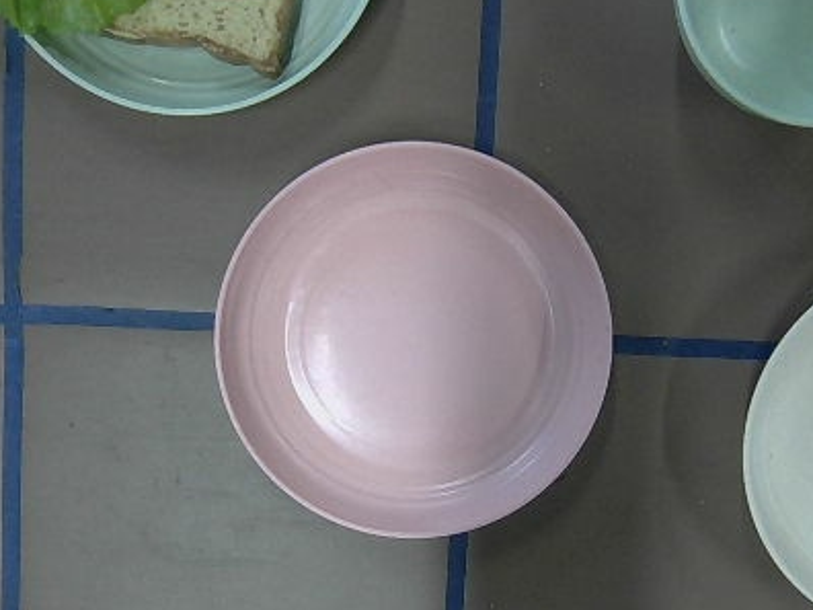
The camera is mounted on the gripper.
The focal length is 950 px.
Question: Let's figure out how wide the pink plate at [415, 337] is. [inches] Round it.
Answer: roughly 8 in

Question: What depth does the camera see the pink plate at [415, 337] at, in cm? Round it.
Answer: I'd estimate 50 cm.

